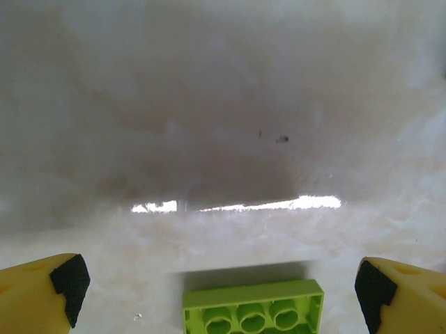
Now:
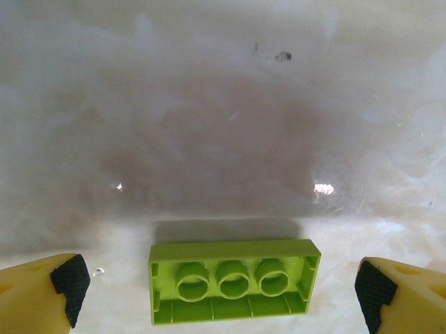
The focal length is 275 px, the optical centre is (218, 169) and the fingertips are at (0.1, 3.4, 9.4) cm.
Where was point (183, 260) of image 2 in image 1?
[210, 305]
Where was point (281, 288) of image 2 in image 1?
[293, 322]
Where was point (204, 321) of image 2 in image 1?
out of view
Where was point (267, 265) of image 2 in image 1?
[279, 304]
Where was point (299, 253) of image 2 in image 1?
[306, 293]
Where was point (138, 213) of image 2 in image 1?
[170, 267]
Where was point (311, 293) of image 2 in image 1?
[318, 326]
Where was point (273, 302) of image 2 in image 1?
out of view
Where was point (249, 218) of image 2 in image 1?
[261, 265]
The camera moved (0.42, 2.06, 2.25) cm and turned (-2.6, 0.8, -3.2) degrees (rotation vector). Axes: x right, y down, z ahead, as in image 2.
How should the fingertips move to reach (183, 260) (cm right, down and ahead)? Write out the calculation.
In image 1: (210, 305)
Lens distortion: small
With the camera's turn undone = (210, 305) rotated by (2.6, -0.8, 3.2) degrees = (199, 289)
Shift in y = 289 − 260 = 29 px
Pixels from centre = 289 − 169 = 120 px
Depth = (focal length × move down − pixels from centre × move ahead) / shift = (275 × 2.06 − 120 × 2.25) / 29 = (566.5 − 270) / 29 = 296.5 / 29 = 10.2 cm
Right of the camera = (x − centre x) × depth / focal length = (183 − 218) × 10.2 / 275 = -1.3 cm
Down from the camera = (y − centre y) × depth / focal length = (260 − 169) × 10.2 / 275 = 3.4 cm
From the fingertips = (right, down, depth) − fingertips = (-1.3, 3.4, 10.2) − (0.1, 3.4, 9.4) = (-1.4, 0.0, 0.8) cm
Is that point where the fingertips would close? maybe
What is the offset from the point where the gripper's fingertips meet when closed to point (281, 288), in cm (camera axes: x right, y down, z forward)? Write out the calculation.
In image 1: (293, 322)
Lens distortion: small, but the shift is too small to rely on once the turn is undone
Depth ≈ 10.9 cm
Right of the camera = (x − centre x) × depth / focal length = (281 − 218) × 10.9 / 275 = 2.5 cm
Down from the camera = (y − centre y) × depth / focal length = (288 − 169) × 10.9 / 275 = 4.7 cm
From the fingertips = (right, down, depth) − fingertips = (2.5, 4.7, 10.9) − (0.1, 3.4, 9.4) = (2.4, 1.3, 1.5) cm
Is that point where the fingertips would close? no
